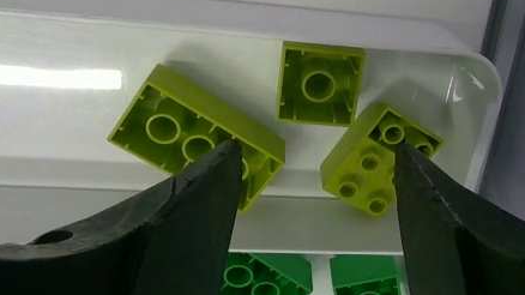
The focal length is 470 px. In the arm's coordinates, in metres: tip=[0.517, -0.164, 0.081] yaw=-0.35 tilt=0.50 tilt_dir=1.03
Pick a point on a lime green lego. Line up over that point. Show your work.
Lime green lego: pixel (319, 78)
Going straight down, the gripper lands at: (309, 102)
Offset right in the picture ≈ 0.005 m
Offset up in the picture ≈ 0.008 m
Picture right, in the arm's axes = (cos(yaw), sin(yaw)) = (cos(-0.35), sin(-0.35)) = (0.939, -0.343)
Picture up, in the arm's axes = (-sin(yaw), cos(yaw)) = (0.343, 0.939)
Move = offset right * picture right + offset up * picture up = 0.005 * (0.939, -0.343) + 0.008 * (0.343, 0.939) = (0.007, 0.006) m
New position = tip + move = (0.517, -0.164) + (0.007, 0.006) = (0.524, -0.158) m
Length of the move = sqrt(0.007^2 + 0.006^2) = 0.009 m
Already lined up (within 0.02 m)? 0.009 < 0.02, so yes
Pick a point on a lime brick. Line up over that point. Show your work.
Lime brick: pixel (356, 170)
Going straight down, the gripper lands at: (309, 102)
Offset right in the picture ≈ 0.020 m
Offset up in the picture ≈ -0.033 m
Picture right, in the arm's axes = (cos(yaw), sin(yaw)) = (cos(-0.35), sin(-0.35)) = (0.939, -0.343)
Picture up, in the arm's axes = (-sin(yaw), cos(yaw)) = (0.343, 0.939)
Move = offset right * picture right + offset up * picture up = 0.020 * (0.939, -0.343) + (-0.033) * (0.343, 0.939) = (0.007, -0.038) m
New position = tip + move = (0.517, -0.164) + (0.007, -0.038) = (0.524, -0.202) m
Length of the move = sqrt(0.007^2 + (-0.038)^2) = 0.039 m
Already lined up (within 0.02 m)? 0.039 >= 0.02, so no
